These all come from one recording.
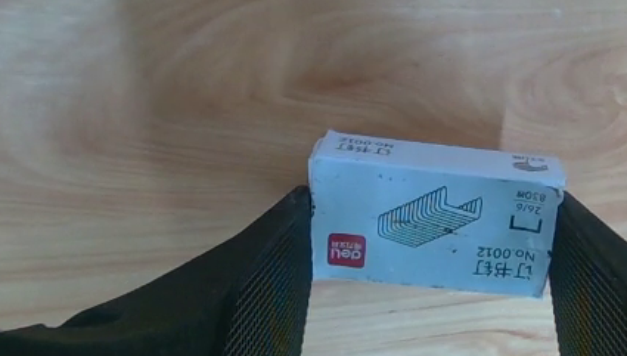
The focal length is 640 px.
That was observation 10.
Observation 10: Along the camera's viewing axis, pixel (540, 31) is 0.147 metres out.
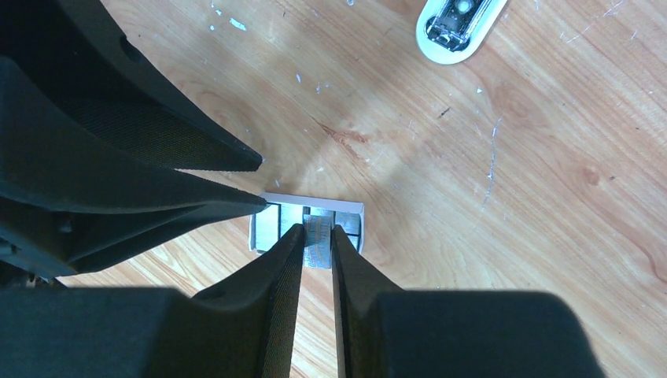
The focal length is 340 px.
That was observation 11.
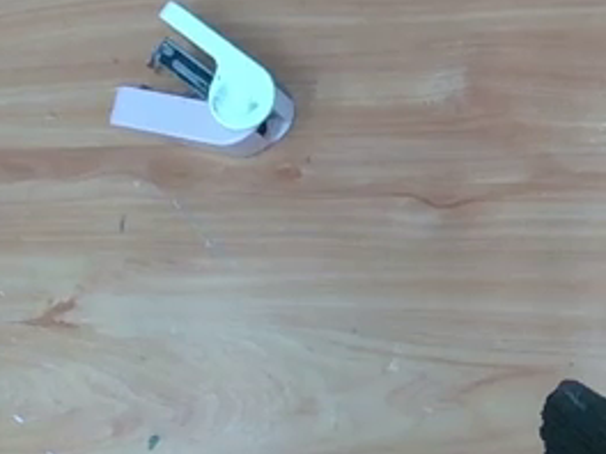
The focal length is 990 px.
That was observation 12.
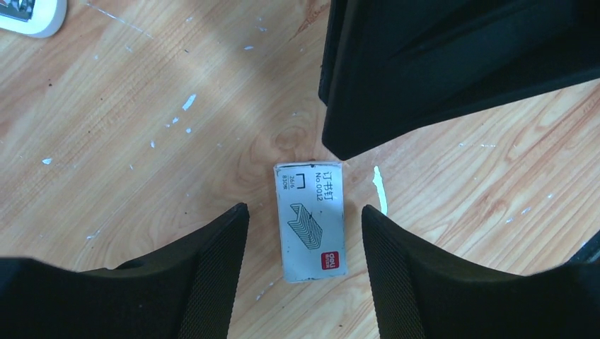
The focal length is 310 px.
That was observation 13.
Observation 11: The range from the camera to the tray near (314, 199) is 0.174 metres.
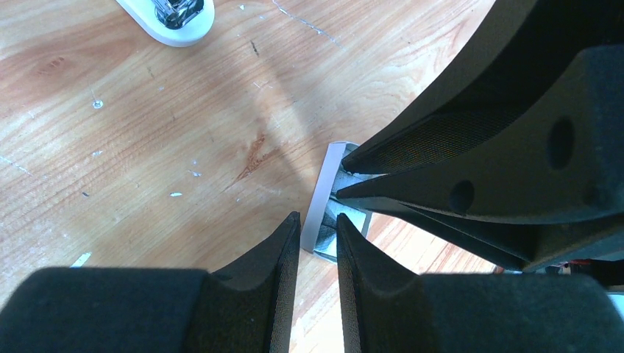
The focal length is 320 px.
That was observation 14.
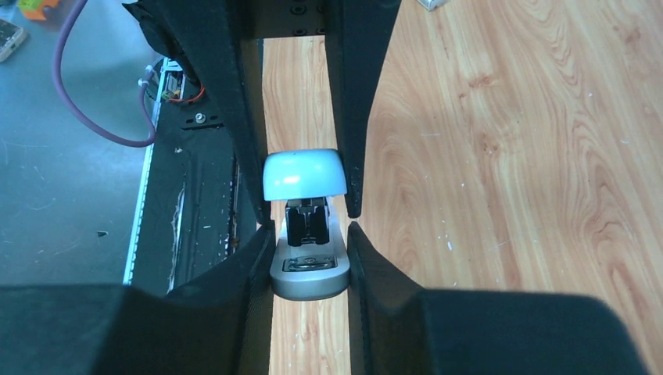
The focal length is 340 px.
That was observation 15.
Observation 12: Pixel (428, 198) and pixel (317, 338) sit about 0.067 metres from each other.
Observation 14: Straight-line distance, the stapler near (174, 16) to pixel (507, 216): 0.120 metres.
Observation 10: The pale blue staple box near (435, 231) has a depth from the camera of 0.134 metres.
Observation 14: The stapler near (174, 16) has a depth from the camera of 0.111 metres.
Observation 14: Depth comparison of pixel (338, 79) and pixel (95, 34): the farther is pixel (338, 79).
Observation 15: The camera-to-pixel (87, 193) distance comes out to 0.448 metres.
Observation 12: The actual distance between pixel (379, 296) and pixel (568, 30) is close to 0.121 metres.
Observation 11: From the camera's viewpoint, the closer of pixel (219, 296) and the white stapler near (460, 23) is pixel (219, 296).
